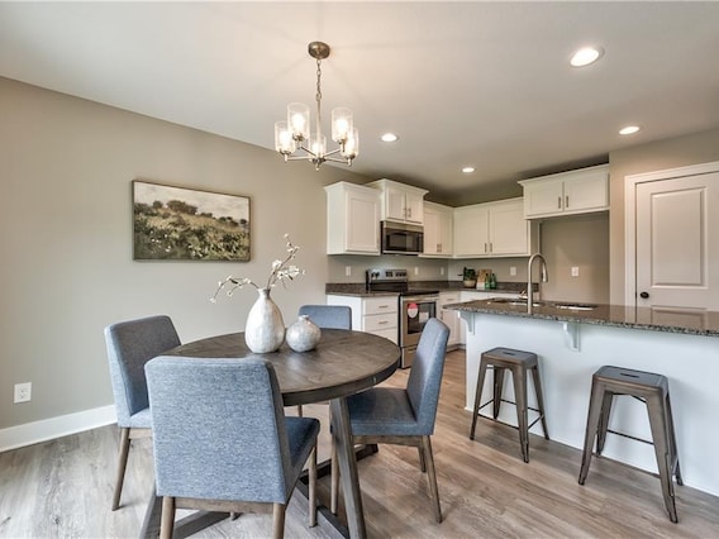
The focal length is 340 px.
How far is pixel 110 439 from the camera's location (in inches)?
96.0

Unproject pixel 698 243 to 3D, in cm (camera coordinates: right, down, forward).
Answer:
(305, -23, 291)

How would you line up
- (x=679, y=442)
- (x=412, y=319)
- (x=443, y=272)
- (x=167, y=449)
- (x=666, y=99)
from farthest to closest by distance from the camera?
1. (x=443, y=272)
2. (x=412, y=319)
3. (x=666, y=99)
4. (x=679, y=442)
5. (x=167, y=449)

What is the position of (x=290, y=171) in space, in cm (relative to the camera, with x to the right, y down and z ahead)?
(-74, -107, 374)

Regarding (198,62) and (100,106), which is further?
(100,106)

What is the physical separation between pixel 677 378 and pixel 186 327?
3.49m

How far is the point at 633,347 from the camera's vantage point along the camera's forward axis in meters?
1.96

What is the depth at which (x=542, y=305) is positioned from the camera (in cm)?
265

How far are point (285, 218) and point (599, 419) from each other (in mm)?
3136

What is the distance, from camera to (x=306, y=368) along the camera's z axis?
141 centimetres

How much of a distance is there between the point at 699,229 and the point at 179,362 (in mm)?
4087

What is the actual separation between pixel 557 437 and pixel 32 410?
3579 millimetres

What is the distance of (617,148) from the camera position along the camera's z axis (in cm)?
332

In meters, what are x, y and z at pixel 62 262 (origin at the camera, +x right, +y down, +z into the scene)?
(-2.09, -0.05, 2.52)

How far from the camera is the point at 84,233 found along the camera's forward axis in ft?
8.52

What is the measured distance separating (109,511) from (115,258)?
1745 millimetres

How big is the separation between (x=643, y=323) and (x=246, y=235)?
312cm

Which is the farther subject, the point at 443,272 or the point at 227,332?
the point at 443,272

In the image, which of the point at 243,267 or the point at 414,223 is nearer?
the point at 243,267

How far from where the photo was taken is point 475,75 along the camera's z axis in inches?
84.9

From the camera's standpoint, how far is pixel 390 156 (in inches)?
148

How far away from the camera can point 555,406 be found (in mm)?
2287

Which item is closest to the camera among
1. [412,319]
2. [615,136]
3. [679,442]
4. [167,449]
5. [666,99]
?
[167,449]
